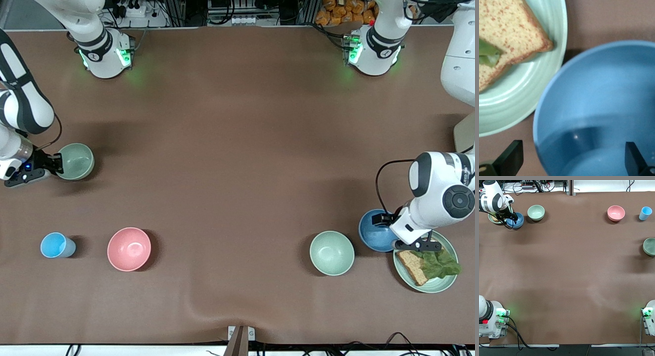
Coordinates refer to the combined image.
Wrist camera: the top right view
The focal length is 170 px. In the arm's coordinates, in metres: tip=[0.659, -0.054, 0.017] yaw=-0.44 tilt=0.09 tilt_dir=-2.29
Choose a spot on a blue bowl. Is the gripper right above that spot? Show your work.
Blue bowl: pixel (628, 88)
Going straight down, the gripper lands at: (574, 150)
Offset right in the picture: about 0.054 m
Offset up in the picture: about 0.056 m
Picture right, in the arm's axes = (cos(yaw), sin(yaw)) = (cos(-0.44), sin(-0.44)) = (0.905, -0.426)
Picture up, in the arm's axes = (-sin(yaw), cos(yaw)) = (0.426, 0.905)
Move = offset right * picture right + offset up * picture up = 0.054 * (0.905, -0.426) + 0.056 * (0.426, 0.905) = (0.073, 0.028) m
New position = tip + move = (0.659, -0.054) + (0.073, 0.028) = (0.732, -0.026) m
Distance to move = sqrt(0.073^2 + 0.028^2) = 0.078 m
Lined up (within 0.02 m)? 0.078 >= 0.02, so no
